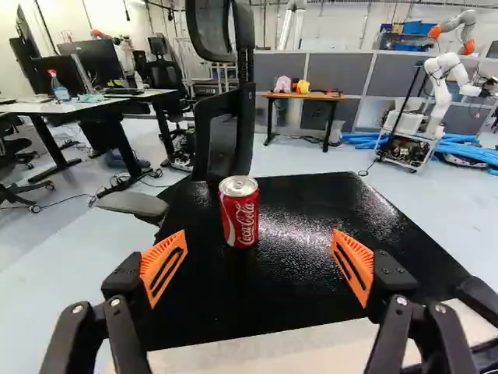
Operator: Next, the distance between the black office chair and the red cola can.
Robot: 0.401m
Operator: How much is the width of the red cola can?
Robot: 0.056m
Operator: Compute the depth of the black office chair in camera coordinates.
Robot: 0.594m
